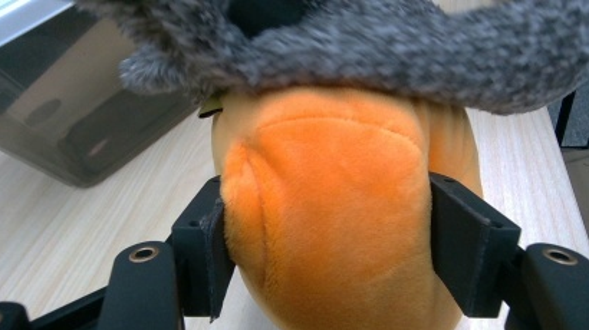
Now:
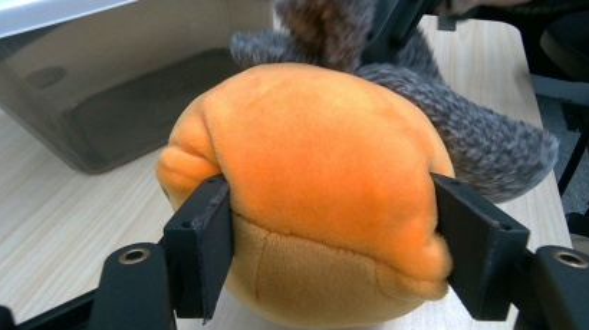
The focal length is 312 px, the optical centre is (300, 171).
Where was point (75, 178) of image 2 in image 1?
[74, 194]
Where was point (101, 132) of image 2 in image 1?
[81, 146]
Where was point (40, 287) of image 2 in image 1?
[54, 293]
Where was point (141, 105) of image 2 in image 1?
[110, 113]
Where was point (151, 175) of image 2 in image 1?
[137, 177]
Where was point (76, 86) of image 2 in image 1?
[41, 107]
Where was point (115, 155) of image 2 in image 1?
[102, 165]
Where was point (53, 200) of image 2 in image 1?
[58, 217]
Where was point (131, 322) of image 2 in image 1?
on the gripper
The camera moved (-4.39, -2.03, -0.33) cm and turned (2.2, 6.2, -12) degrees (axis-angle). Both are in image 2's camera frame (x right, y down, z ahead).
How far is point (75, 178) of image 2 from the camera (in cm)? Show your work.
Same point in image 1: (74, 194)
Lens distortion: small
Corrected for the turn = (74, 194) rotated by (-2.2, -6.2, 12) degrees = (17, 153)
Disparity in x = 17 - 75 = -58 px
Pixels from centre = 17 - 300 = -283 px
Depth = (focal length * move right - pixels from centre * move ahead) / disparity = (312 * (-4.39) - (-283) * (-0.33)) / (-58) = (-1369.68 - 93.39) / (-58) = -1463.07 / (-58) = 25.2 cm
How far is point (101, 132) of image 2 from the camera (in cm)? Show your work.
Same point in image 1: (81, 146)
Lens distortion: small
Corrected for the turn = (81, 146) rotated by (-2.2, -6.2, 12) degrees = (38, 104)
Disparity in x = 38 - 101 = -63 px
Pixels from centre = 38 - 300 = -262 px
Depth = (focal length * move right - pixels from centre * move ahead) / disparity = (312 * (-4.39) - (-262) * (-0.33)) / (-63) = (-1369.68 - 86.46) / (-63) = -1456.14 / (-63) = 23.1 cm
